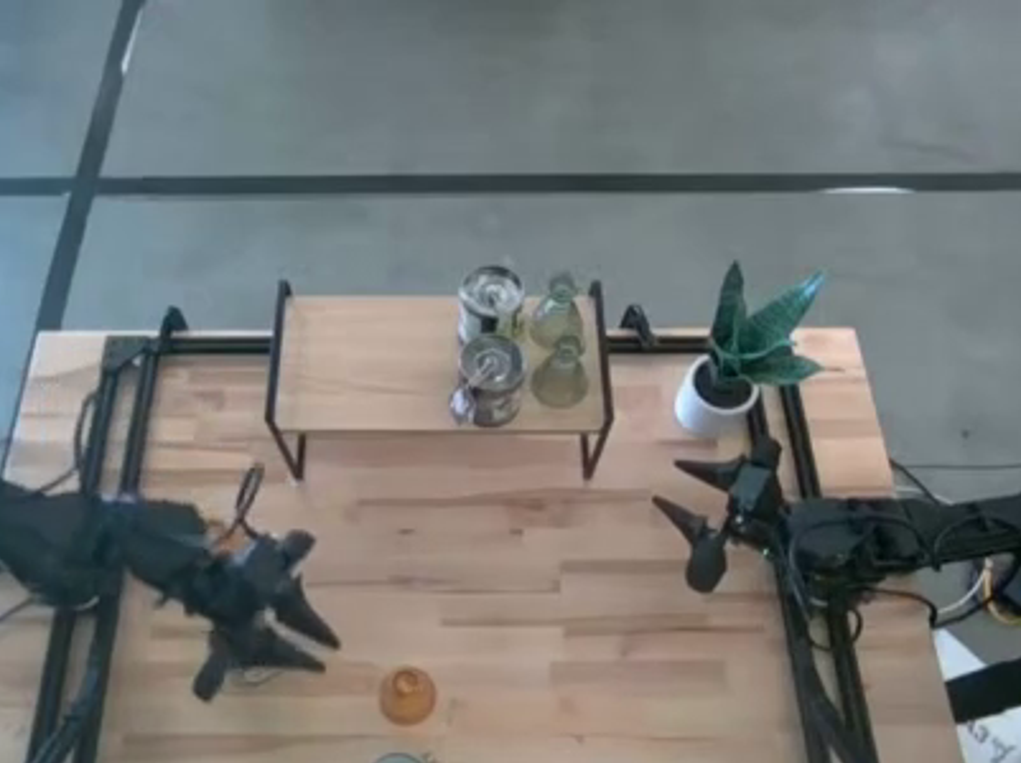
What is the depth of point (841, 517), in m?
0.782
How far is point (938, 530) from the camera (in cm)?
83.2
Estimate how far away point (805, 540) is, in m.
0.787
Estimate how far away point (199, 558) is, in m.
0.755
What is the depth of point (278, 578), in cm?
79.0
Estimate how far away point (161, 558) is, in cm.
67.4
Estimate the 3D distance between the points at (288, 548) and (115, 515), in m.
0.171
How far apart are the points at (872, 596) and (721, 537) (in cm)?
19.9
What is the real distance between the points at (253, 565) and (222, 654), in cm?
8.0
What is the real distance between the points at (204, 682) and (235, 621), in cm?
6.9
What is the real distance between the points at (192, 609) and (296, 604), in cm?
9.6
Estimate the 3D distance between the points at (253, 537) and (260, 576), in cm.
4.4
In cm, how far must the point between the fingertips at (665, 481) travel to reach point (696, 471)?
3.7
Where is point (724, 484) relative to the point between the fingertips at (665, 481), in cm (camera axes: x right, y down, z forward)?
6.5, 0.3, -1.0
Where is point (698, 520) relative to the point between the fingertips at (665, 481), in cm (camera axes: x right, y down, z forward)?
2.0, 4.1, -5.8
